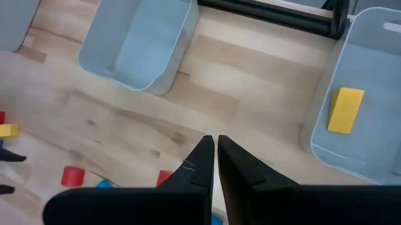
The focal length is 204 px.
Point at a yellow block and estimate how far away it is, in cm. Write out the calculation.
Location: (345, 110)
Edges: (342, 133), (349, 87)
Span in pixels = sqrt((349 - 342)**2 + (133 - 87)**2) = 47 px
True span ~ 6.6 cm
Depth = focal length * true span / span in pixels = 204 * 6.6 / 47 = 28.6 cm
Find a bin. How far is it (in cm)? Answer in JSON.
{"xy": [376, 156], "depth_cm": 28.5}
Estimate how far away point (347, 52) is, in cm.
30.7
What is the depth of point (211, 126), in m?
0.338
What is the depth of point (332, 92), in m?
0.304
